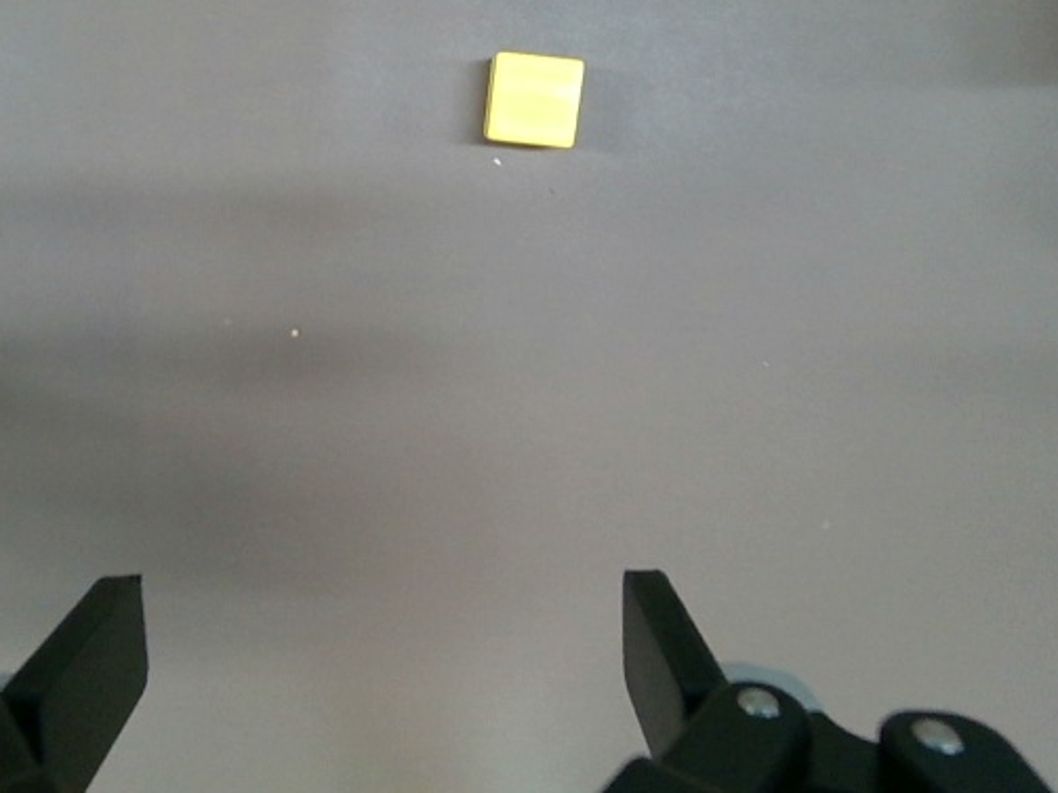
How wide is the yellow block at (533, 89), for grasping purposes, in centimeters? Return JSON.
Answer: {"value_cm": 5.1}
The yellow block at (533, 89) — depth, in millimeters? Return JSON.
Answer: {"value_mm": 462}
